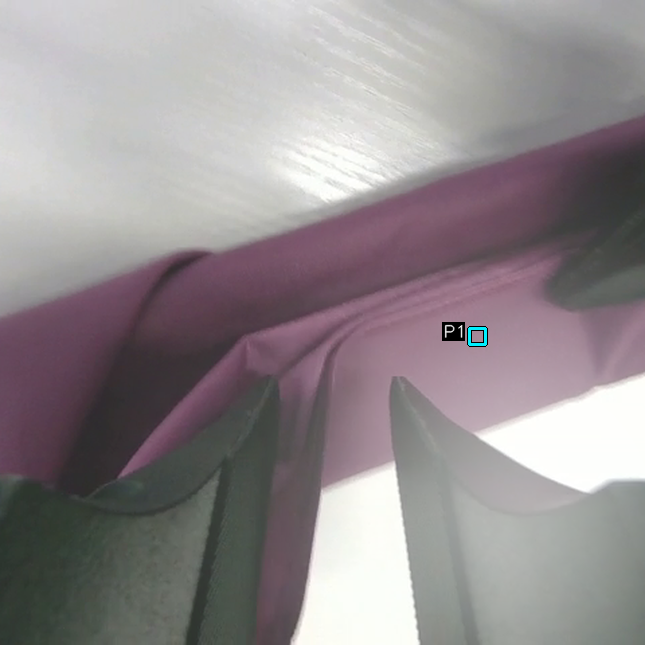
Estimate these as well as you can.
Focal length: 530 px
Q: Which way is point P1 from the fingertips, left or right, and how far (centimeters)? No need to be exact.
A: 5 centimeters to the right
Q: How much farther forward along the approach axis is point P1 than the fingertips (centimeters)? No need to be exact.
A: approx. 3 centimeters
